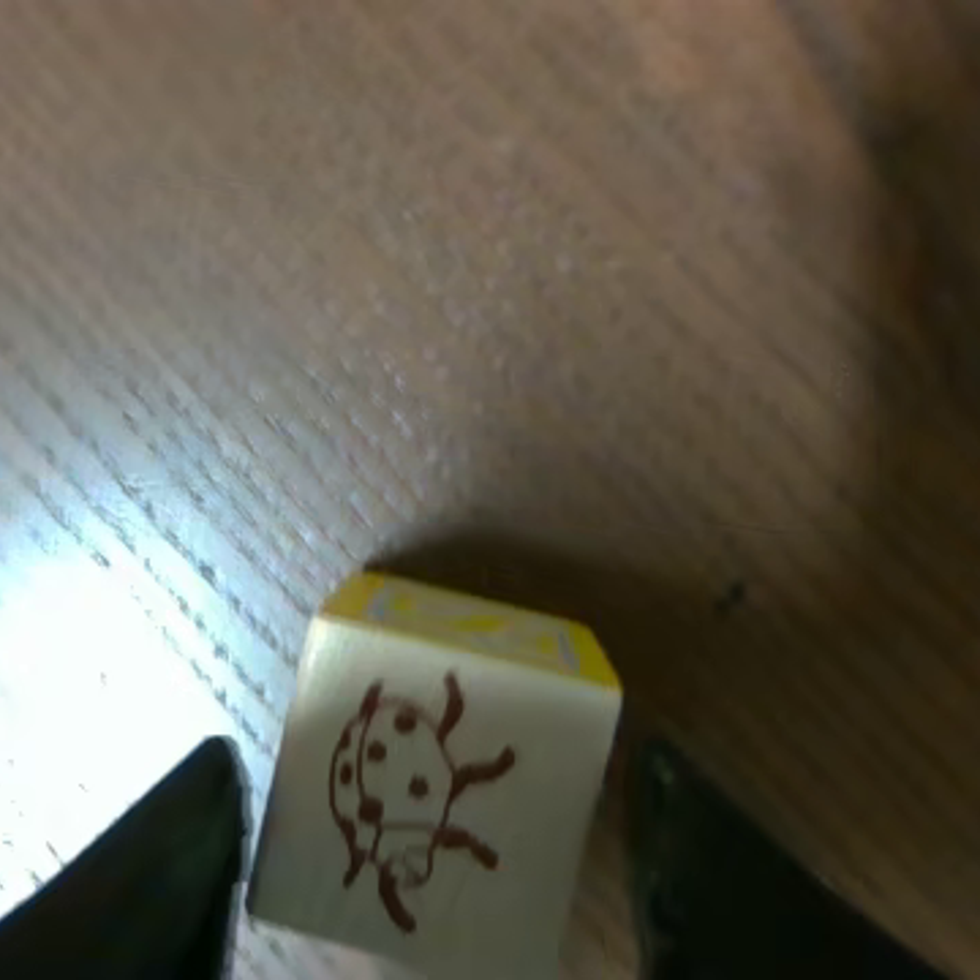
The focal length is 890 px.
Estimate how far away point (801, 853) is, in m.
0.109
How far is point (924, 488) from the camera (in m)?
0.106
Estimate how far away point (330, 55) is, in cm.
10.8
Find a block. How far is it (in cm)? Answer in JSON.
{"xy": [455, 711], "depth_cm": 8.1}
